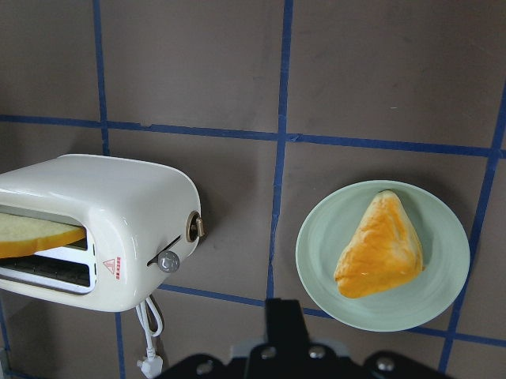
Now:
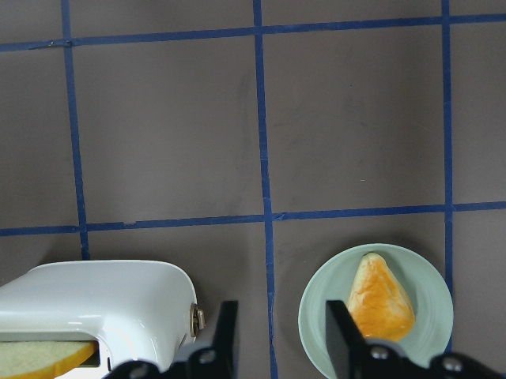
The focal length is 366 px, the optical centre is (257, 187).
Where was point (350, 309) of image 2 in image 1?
[351, 245]
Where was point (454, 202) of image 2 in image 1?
[502, 147]
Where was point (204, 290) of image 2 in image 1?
[210, 200]
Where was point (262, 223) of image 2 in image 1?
[275, 143]
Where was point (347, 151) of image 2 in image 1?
[381, 71]
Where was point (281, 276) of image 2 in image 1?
[288, 200]
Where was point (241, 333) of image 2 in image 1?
[243, 248]
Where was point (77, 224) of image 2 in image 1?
[98, 120]
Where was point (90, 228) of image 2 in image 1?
[110, 126]
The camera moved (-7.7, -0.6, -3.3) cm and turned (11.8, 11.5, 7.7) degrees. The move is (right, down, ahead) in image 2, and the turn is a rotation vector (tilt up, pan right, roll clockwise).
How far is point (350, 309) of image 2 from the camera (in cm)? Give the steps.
Same point in image 1: (351, 245)
Lens distortion: small
Corrected for the turn = (351, 245) rotated by (-11.8, -11.5, -7.7) degrees = (290, 314)
Disparity in x = 290 - 350 = -60 px
Pixels from centre = 290 - 257 = 33 px
Depth = (focal length * move right - pixels from centre * move ahead) / disparity = (366 * (-7.7) - 33 * (-3.3)) / (-60) = (-2818.2 - (-108.9)) / (-60) = -2709.3 / (-60) = 45.2 cm
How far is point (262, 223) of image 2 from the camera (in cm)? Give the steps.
Same point in image 1: (275, 143)
Lens distortion: small
Corrected for the turn = (275, 143) rotated by (-11.8, -11.5, -7.7) degrees = (200, 222)
Disparity in x = 200 - 262 = -62 px
Pixels from centre = 200 - 257 = -57 px
Depth = (focal length * move right - pixels from centre * move ahead) / disparity = (366 * (-7.7) - (-57) * (-3.3)) / (-62) = (-2818.2 - 188.1) / (-62) = -3006.3 / (-62) = 48.5 cm
